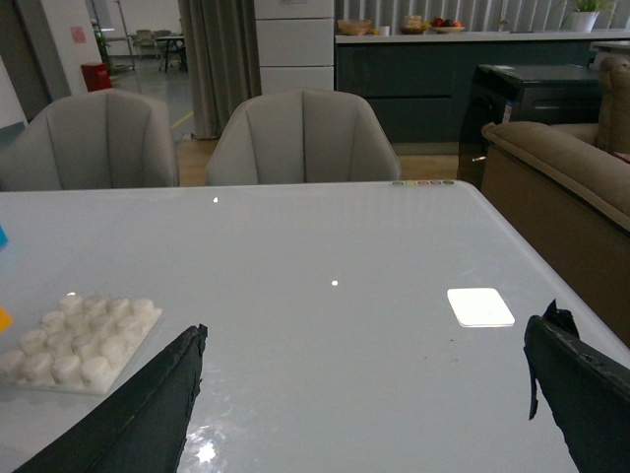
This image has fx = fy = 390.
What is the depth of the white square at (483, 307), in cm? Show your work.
Physical span ≈ 7.3 cm
Edge pixels: (452, 307), (507, 307)
Apparent span = 507 - 452 = 55 px
Distance = focal length * physical span / apparent span = 390 * 7.3 / 55 = 51.8 cm
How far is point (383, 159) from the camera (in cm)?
95.1
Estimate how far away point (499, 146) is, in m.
1.575
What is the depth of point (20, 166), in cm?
98.4
